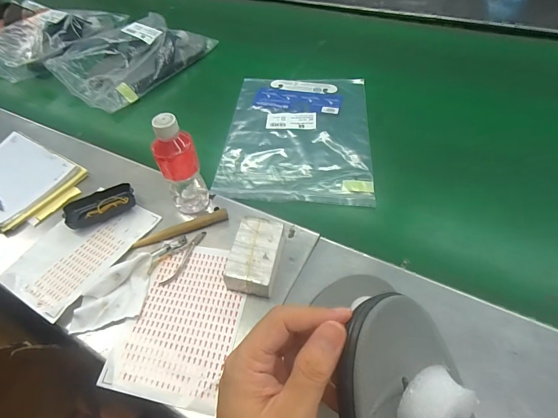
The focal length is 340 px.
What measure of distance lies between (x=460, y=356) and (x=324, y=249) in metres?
0.202

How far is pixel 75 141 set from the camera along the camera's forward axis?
0.675 m

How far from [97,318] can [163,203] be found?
20.9 centimetres

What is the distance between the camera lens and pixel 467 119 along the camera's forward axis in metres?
0.736

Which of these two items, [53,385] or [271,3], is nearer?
[53,385]

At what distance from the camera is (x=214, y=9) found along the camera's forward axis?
1121 mm

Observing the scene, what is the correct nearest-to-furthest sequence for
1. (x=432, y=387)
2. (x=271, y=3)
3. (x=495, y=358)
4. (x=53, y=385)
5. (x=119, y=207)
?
(x=432, y=387) < (x=495, y=358) < (x=119, y=207) < (x=53, y=385) < (x=271, y=3)

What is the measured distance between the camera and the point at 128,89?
77.1 centimetres

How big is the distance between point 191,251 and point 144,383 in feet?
0.605

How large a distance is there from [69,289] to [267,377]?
0.388 m

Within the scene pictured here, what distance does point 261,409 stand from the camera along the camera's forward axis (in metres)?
0.183

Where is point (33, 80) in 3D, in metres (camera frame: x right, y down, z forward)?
(-0.688, -0.359, 0.912)

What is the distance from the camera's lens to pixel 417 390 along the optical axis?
19.0cm

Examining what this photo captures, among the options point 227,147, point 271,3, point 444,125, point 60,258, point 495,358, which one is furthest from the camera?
point 271,3

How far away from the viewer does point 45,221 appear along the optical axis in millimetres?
553

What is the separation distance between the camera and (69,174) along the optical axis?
1.950ft

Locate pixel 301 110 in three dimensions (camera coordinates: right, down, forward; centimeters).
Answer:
(4.6, -21.2, 74.7)

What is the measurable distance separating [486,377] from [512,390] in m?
0.026

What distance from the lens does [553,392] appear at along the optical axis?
0.388 m

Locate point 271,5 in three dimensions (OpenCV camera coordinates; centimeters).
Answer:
(-2.8, -65.1, 109.9)

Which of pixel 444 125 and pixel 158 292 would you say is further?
pixel 444 125

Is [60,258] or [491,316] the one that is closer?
[491,316]

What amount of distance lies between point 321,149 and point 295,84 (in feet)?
0.769
